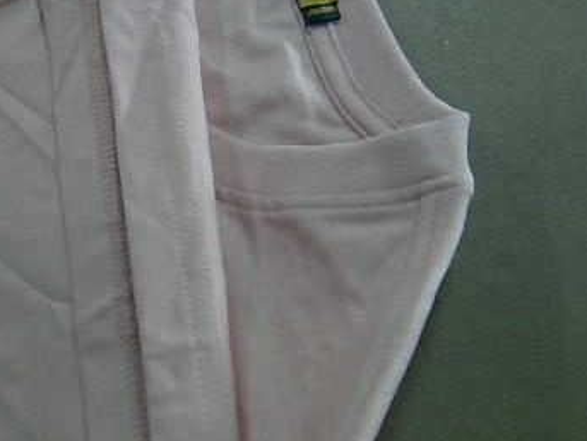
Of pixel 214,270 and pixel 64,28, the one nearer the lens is pixel 214,270.
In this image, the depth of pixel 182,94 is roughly 230mm.
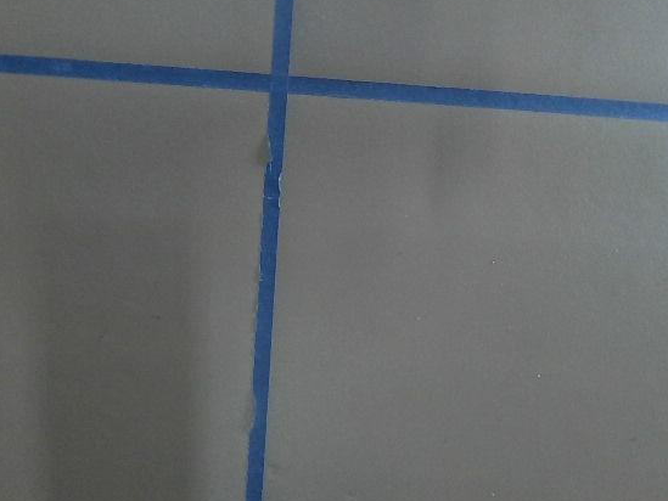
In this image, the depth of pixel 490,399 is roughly 347mm.
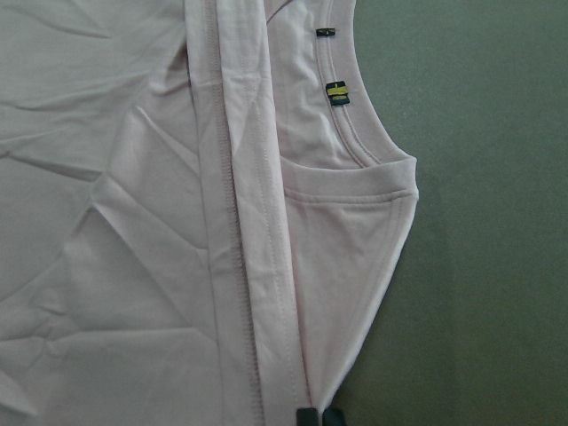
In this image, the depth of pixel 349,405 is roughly 185mm.
